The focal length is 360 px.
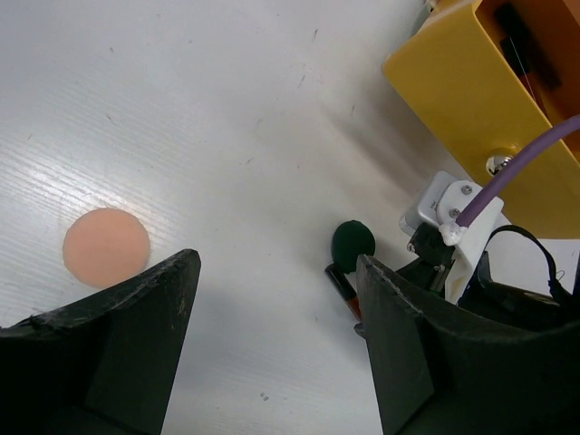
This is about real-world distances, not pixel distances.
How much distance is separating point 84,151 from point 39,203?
0.049 meters

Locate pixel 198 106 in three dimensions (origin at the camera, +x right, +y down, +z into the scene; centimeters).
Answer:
(-7.9, -9.9, 30.8)

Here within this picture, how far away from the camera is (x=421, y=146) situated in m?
0.419

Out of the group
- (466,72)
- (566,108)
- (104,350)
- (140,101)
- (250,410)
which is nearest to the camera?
(104,350)

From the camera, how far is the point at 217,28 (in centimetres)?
32.0

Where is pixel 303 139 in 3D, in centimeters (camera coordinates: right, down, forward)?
(1.3, -8.0, 35.1)

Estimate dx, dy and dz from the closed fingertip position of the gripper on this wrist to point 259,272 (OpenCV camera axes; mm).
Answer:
(-21, 30, 173)

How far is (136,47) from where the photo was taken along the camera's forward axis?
0.289 m

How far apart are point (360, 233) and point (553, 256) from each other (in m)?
0.352

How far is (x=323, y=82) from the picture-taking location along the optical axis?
365mm

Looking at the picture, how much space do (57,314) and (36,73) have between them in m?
0.255

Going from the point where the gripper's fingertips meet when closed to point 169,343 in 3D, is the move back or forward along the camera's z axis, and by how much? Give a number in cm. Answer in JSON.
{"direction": "back", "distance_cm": 3.1}

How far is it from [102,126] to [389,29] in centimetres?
32.9

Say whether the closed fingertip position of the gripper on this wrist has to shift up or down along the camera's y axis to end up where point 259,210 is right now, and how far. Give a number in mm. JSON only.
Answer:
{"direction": "up", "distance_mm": 26}

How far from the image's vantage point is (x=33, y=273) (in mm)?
250

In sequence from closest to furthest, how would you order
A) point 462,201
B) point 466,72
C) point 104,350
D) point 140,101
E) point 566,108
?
1. point 104,350
2. point 462,201
3. point 466,72
4. point 140,101
5. point 566,108

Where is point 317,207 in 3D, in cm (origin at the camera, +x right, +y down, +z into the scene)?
(2.7, -1.3, 35.2)

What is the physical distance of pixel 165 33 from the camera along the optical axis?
0.300 m

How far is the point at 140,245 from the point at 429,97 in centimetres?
24.9

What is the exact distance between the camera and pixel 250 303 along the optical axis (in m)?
0.317

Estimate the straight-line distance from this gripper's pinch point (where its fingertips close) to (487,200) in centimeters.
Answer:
11.7

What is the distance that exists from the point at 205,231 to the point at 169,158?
0.068 meters

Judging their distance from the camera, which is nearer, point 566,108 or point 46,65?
point 46,65

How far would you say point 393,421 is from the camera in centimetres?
9.6

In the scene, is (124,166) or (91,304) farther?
(124,166)

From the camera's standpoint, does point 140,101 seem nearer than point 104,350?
No

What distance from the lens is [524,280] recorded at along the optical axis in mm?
485
